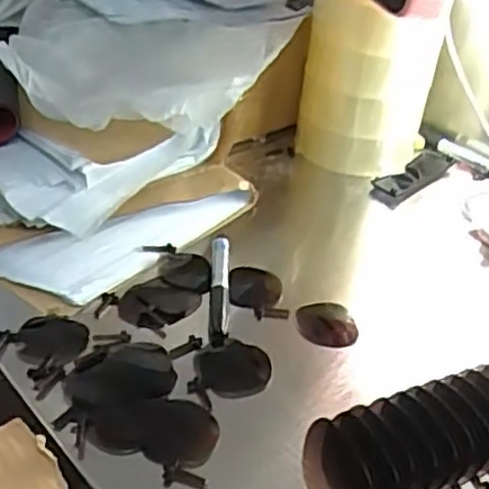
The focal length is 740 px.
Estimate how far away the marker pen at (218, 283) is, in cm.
61.8
